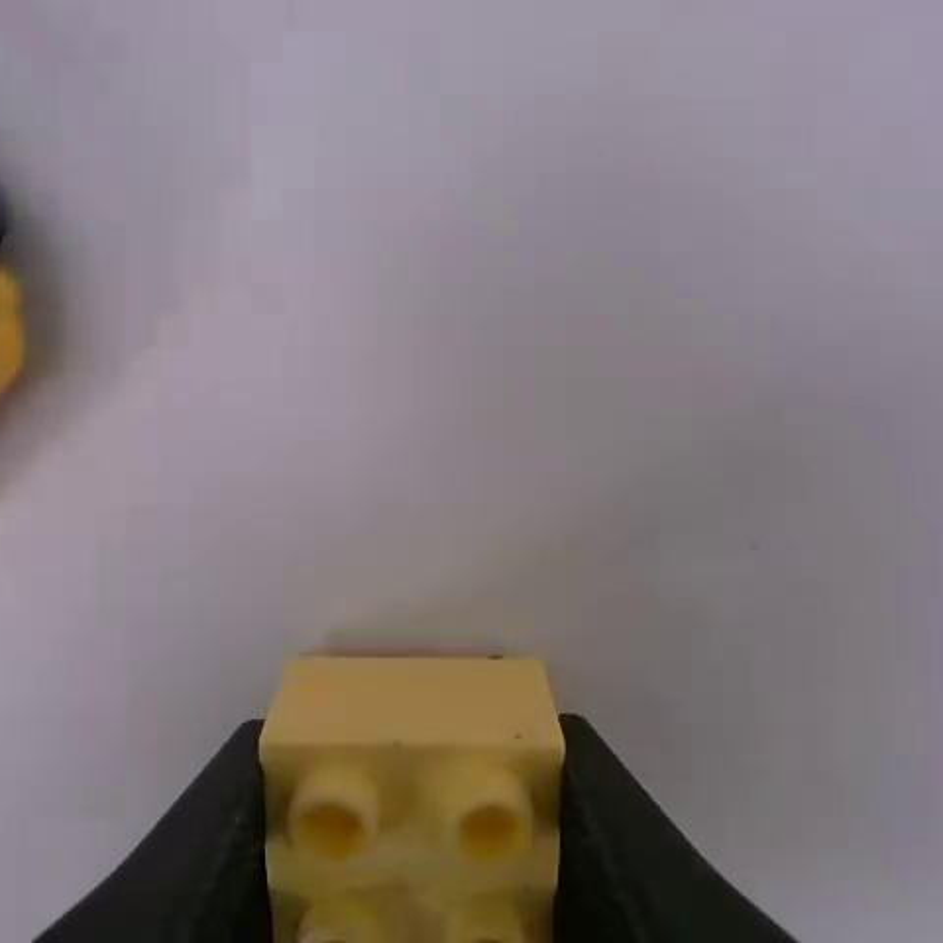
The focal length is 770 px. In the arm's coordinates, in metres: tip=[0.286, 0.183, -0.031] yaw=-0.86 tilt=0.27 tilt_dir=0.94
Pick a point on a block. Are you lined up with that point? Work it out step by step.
Block: at (413, 696)
Where the gripper would land: (416, 763)
Gap right in the picture ~ 0.000 m
Gap up in the picture ~ 0.013 m
Picture right, in the arm's axes = (cos(yaw), sin(yaw)) = (cos(-0.86), sin(-0.86)) = (0.652, -0.758)
Picture up, in the arm's axes = (-sin(yaw), cos(yaw)) = (0.758, 0.652)
Move = gap right * picture right + gap up * picture up = 0.000 * (0.652, -0.758) + 0.013 * (0.758, 0.652) = (0.010, 0.008) m
New position = tip + move = (0.286, 0.183) + (0.010, 0.008) = (0.296, 0.191) m
Length of the move = sqrt(0.010**2 + 0.008**2) = 0.013 m
Lined up (within 0.02 m)? 0.013 < 0.02, so yes
